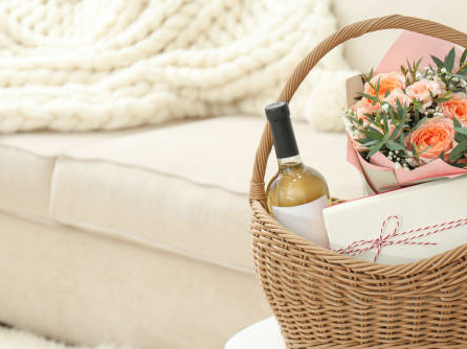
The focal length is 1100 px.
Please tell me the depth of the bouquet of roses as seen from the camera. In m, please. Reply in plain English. The bouquet of roses appears at a camera distance of 1.35 m.
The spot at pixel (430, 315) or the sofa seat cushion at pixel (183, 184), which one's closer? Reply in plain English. For the sofa seat cushion at pixel (183, 184) versus the spot at pixel (430, 315), closer to the camera is the spot at pixel (430, 315).
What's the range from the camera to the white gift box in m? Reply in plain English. From the look of it, the white gift box is 1.36 m from the camera.
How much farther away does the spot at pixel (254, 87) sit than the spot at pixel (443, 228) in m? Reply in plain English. The range offset of the spot at pixel (254, 87) beyond the spot at pixel (443, 228) is 1.18 m.
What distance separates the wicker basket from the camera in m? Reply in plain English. From the look of it, the wicker basket is 1.32 m from the camera.
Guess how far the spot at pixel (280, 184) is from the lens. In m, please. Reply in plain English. In this image, the depth of the spot at pixel (280, 184) is roughly 1.42 m.
